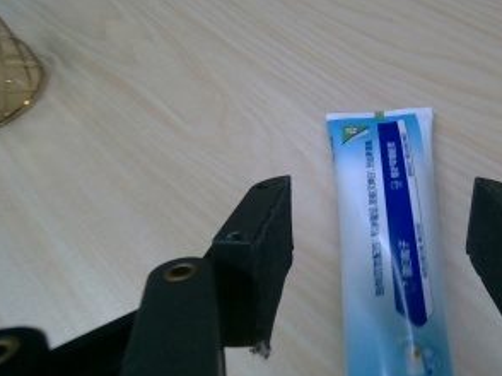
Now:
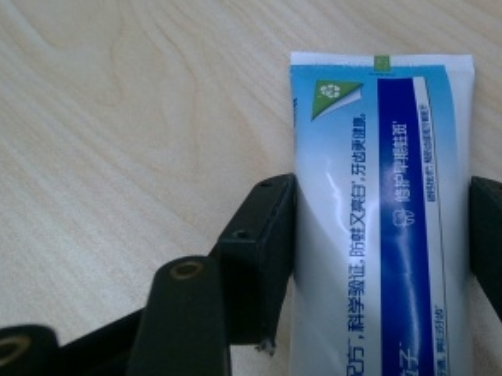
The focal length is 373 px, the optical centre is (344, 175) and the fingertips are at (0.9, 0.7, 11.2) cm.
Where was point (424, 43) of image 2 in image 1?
[403, 104]
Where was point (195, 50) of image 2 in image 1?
[270, 119]
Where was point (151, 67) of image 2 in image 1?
[244, 129]
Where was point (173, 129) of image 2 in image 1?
[260, 161]
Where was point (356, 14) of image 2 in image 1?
[361, 92]
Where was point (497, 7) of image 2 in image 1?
[445, 81]
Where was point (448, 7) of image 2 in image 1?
[415, 83]
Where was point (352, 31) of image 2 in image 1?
[360, 101]
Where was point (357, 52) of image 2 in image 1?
[364, 111]
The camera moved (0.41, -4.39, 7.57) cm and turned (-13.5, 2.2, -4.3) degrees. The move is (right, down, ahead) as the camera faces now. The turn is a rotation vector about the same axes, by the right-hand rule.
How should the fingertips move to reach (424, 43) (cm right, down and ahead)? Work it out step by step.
In image 1: (403, 104)
Lens distortion: small
Corrected for the turn = (403, 104) rotated by (13.5, -2.2, 4.3) degrees = (401, 12)
Parallax in y = 12 - 43 = -31 px
Pixels from centre = 12 - 175 = -163 px
Depth = (focal length * move down - pixels from centre * move ahead) / parallax = (373 * (-4.39) - (-163) * 7.57) / (-31) = (-1637.47 - (-1233.91)) / (-31) = -403.56 / (-31) = 13.0 cm
Right of the camera = (x - centre x) * depth / focal length = (424 - 344) * 13.0 / 373 = 2.8 cm
Down from the camera = (y - centre y) * depth / focal length = (43 - 175) * 13.0 / 373 = -4.6 cm
From the fingertips = (right, down, depth) - fingertips = (2.8, -4.6, 13.0) - (0.9, 0.7, 11.2) = (1.9, -5.3, 1.8) cm
Between the fingers? no
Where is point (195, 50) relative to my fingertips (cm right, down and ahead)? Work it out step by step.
In image 1: (270, 119)
Lens distortion: small
Corrected for the turn = (270, 119) rotated by (13.5, -2.2, 4.3) degrees = (258, 17)
Parallax in x = 258 - 195 = 63 px
Pixels from centre = 258 - 344 = -86 px
Depth = (focal length * move right - pixels from centre * move ahead) / parallax = (373 * 0.41 - (-86) * 7.57) / 63 = (152.93 - (-651.02)) / 63 = 803.95 / 63 = 12.8 cm
Right of the camera = (x - centre x) * depth / focal length = (195 - 344) * 12.8 / 373 = -5.1 cm
Down from the camera = (y - centre y) * depth / focal length = (50 - 175) * 12.8 / 373 = -4.3 cm
From the fingertips = (right, down, depth) - fingertips = (-5.1, -4.3, 12.8) - (0.9, 0.7, 11.2) = (-6.0, -5.0, 1.6) cm
Between the fingers? no
